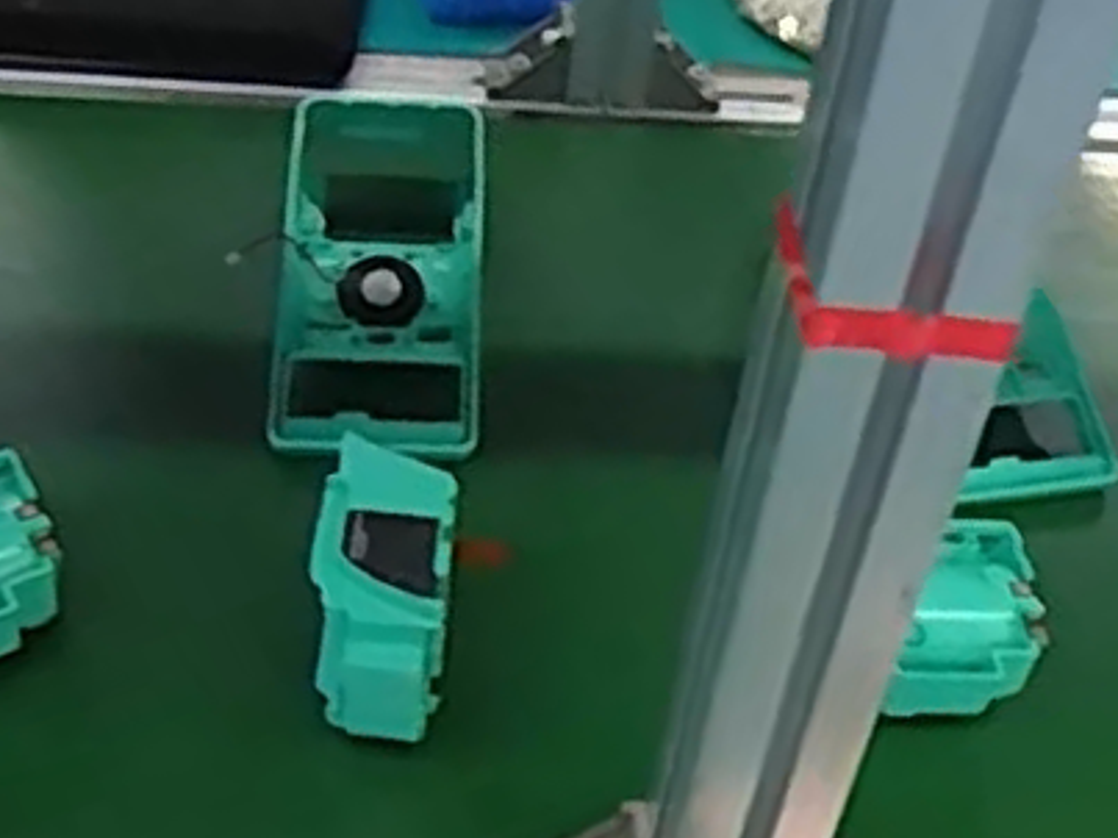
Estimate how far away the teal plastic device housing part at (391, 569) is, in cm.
53.0
